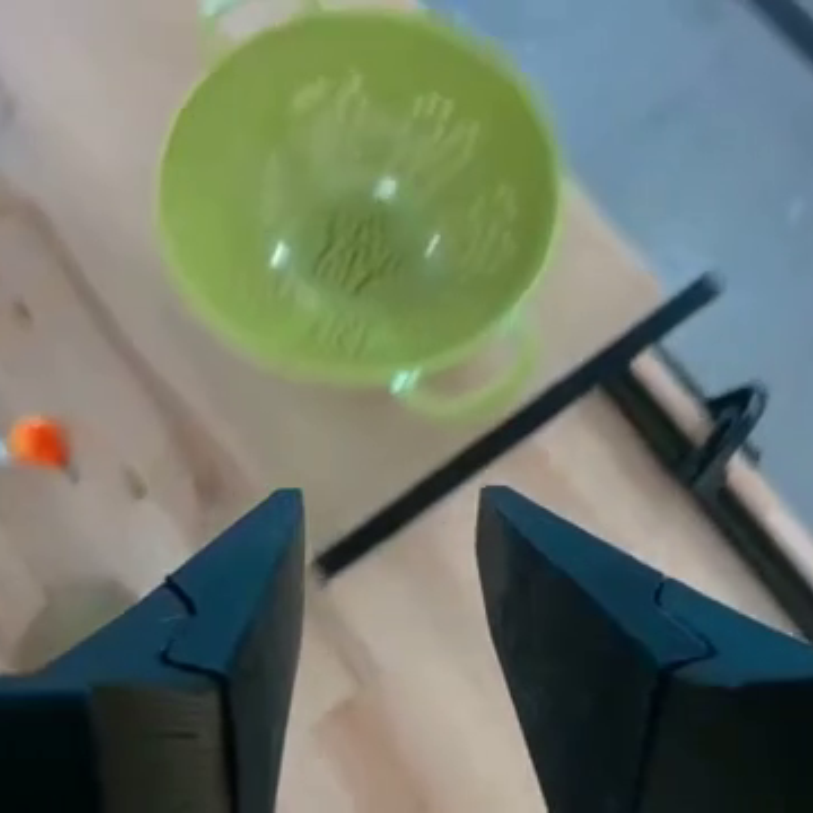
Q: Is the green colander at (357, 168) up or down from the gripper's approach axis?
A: up
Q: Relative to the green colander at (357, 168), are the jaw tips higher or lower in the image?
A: lower
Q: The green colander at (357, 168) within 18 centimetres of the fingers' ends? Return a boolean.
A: false
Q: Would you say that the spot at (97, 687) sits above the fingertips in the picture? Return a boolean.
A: false
